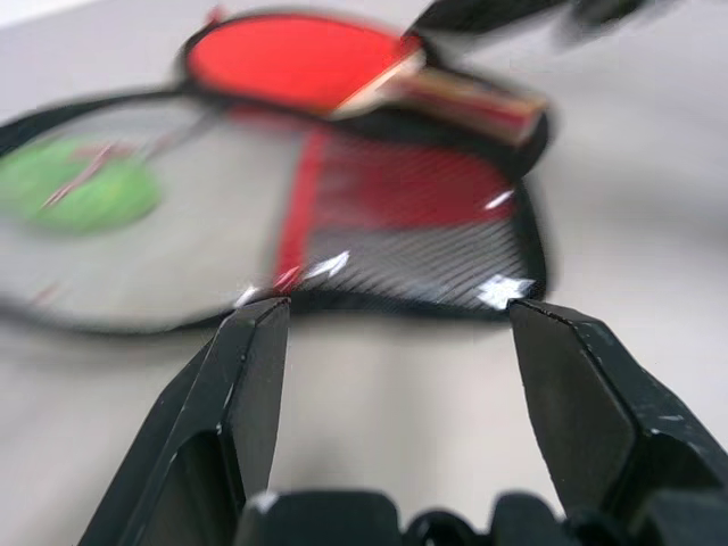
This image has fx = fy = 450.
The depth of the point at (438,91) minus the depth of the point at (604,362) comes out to 20.7 cm.
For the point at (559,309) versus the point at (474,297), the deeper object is the point at (474,297).
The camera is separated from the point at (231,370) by 6.8 cm.
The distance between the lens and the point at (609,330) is 7.7 cm.
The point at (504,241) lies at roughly 22.1 cm from the camera.
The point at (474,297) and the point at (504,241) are 4.2 cm apart.
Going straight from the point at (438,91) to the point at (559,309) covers 22.2 cm.
